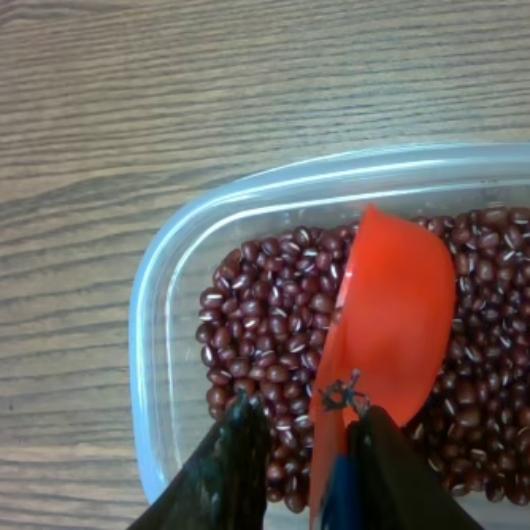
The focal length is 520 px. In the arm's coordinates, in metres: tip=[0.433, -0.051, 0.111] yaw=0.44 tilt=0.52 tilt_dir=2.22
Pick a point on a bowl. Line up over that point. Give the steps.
Bowl: at (197, 237)
Going straight down, the gripper lands at: (353, 349)
Error right in the picture: about -0.042 m
Error up in the picture: about 0.041 m
Picture right, in the arm's axes = (cos(yaw), sin(yaw)) = (cos(0.44), sin(0.44)) = (0.905, 0.426)
Picture up, in the arm's axes = (-sin(yaw), cos(yaw)) = (-0.426, 0.905)
Move = error right * picture right + error up * picture up = -0.042 * (0.905, 0.426) + 0.041 * (-0.426, 0.905) = (-0.055, 0.019) m
Target = tip + move = (0.433, -0.051) + (-0.055, 0.019) = (0.378, -0.032) m
Distance to move = sqrt((-0.055)^2 + 0.019^2) = 0.058 m
Lined up before moving (within 0.02 m)? 0.058 >= 0.02, so no
